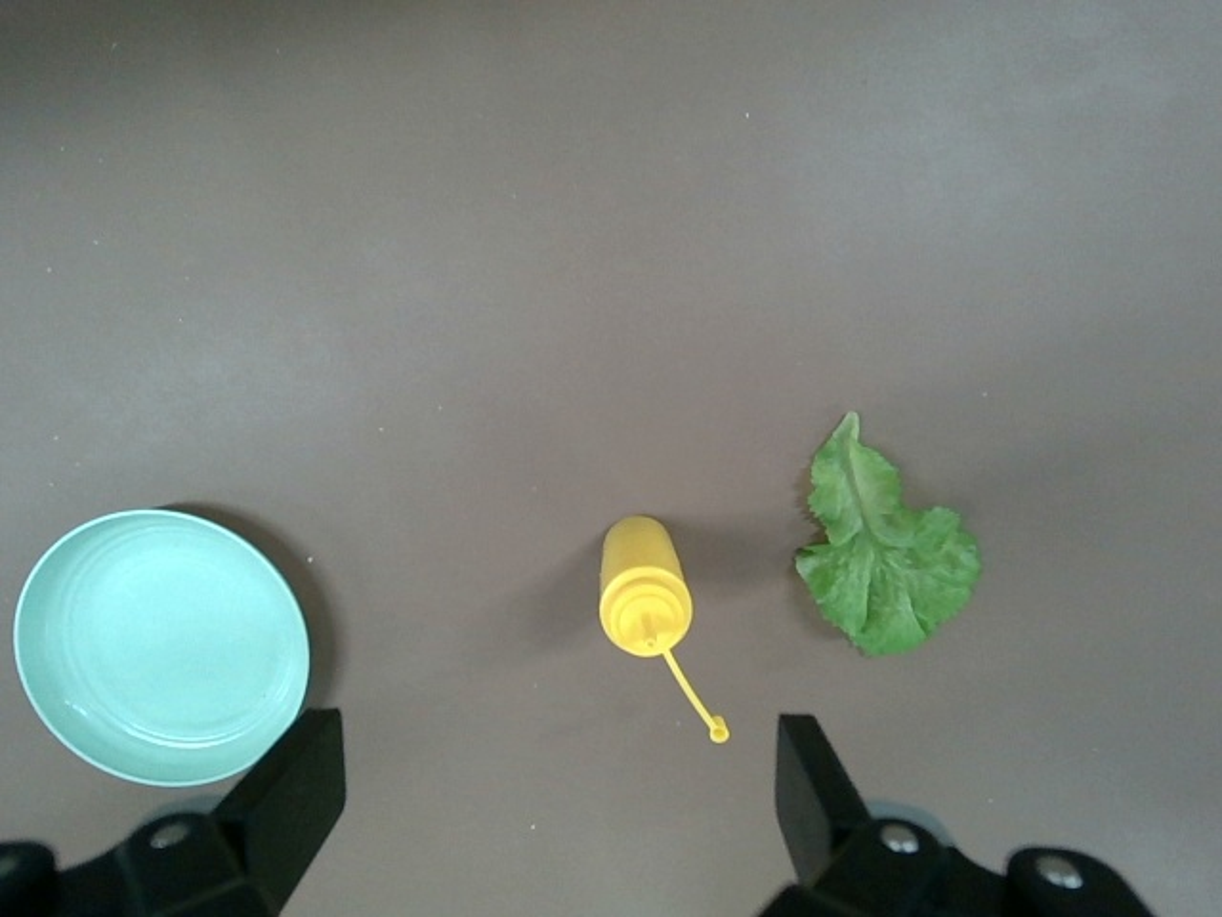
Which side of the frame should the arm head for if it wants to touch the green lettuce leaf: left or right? Right
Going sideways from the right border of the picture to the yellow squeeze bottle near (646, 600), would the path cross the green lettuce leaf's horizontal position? Yes
